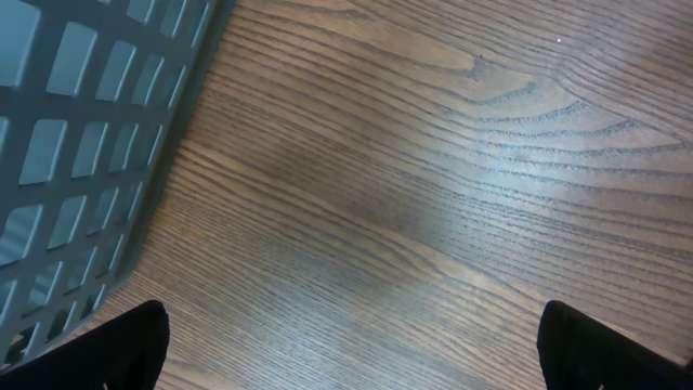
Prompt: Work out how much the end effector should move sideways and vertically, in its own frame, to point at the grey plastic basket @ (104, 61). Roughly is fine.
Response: It's 10 centimetres left and 6 centimetres up in the gripper's frame.

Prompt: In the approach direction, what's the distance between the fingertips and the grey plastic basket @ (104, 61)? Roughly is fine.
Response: That'd be 8 centimetres.

